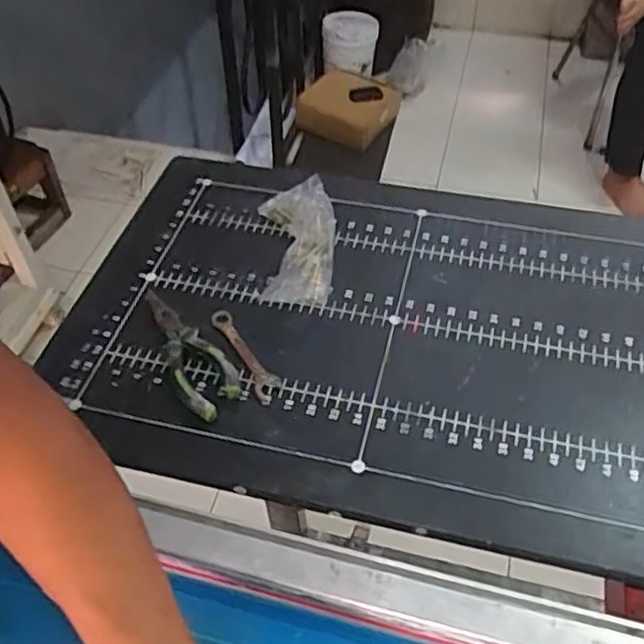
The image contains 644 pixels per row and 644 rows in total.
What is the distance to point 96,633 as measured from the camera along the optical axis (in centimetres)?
40.1

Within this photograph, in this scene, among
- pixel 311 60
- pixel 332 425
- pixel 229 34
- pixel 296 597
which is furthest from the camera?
pixel 311 60

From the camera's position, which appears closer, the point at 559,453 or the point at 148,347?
the point at 559,453

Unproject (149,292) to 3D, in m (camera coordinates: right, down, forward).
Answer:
(-0.169, -0.029, 0.669)

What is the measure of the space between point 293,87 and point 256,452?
2266mm

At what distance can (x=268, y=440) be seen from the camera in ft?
1.867

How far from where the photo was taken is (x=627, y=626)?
43.7cm

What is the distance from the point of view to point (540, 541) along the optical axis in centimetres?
50.0

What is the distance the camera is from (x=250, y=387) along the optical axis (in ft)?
1.961

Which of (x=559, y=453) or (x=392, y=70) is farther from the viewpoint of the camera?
(x=392, y=70)

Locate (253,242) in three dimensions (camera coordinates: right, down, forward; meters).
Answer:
(-0.075, -0.086, 0.740)

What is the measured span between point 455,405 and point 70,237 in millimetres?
1932

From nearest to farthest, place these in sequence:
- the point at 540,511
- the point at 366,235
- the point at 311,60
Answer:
the point at 540,511 → the point at 366,235 → the point at 311,60

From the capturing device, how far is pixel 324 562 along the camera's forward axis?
46.9cm

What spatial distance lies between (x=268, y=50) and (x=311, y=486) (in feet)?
6.627

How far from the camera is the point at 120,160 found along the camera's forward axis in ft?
8.427

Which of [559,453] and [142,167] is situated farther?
[142,167]

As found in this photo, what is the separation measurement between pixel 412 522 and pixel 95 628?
0.770 ft

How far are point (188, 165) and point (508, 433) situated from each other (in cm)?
49.8

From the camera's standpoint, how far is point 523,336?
25.05 inches

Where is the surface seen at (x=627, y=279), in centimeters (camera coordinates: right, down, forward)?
(30.4, -4.2, 68.0)

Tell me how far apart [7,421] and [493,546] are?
0.347m

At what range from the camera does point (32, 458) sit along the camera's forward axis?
0.419m
